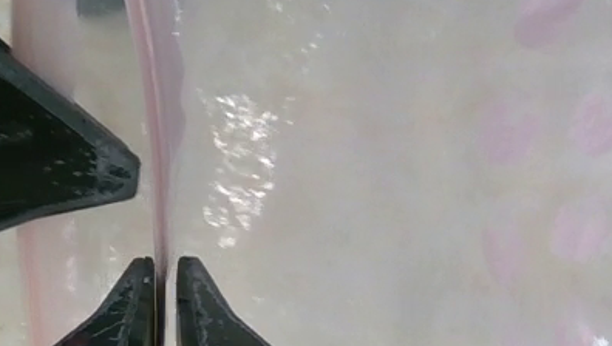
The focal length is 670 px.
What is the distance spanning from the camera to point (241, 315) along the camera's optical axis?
30.6 cm

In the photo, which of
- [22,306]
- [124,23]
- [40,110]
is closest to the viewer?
[40,110]

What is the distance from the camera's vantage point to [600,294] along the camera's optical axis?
31.9 cm

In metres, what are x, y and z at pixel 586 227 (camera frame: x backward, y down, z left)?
(-0.323, 0.025, -0.122)

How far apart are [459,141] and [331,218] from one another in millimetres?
69

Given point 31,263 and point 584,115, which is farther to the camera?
point 584,115

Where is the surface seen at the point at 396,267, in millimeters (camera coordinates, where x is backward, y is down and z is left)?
(-315, 43, -39)

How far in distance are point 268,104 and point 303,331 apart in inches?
4.23

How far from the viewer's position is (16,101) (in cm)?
14.3

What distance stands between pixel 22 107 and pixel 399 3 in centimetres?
23.0

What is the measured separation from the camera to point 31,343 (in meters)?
0.298

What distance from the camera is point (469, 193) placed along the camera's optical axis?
1.058ft

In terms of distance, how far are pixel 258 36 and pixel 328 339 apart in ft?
0.482

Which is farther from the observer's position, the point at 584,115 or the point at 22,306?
the point at 584,115

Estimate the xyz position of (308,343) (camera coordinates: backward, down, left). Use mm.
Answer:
(-306, 77, 0)

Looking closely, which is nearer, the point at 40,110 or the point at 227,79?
the point at 40,110

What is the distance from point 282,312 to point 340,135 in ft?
0.286

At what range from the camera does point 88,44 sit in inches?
12.68

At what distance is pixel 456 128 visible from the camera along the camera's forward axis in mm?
327

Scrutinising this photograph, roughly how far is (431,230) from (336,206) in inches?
1.74

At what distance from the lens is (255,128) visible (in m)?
0.321

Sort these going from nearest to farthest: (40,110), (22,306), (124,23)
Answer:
(40,110) < (22,306) < (124,23)

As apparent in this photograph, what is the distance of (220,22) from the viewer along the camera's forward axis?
1.078 feet
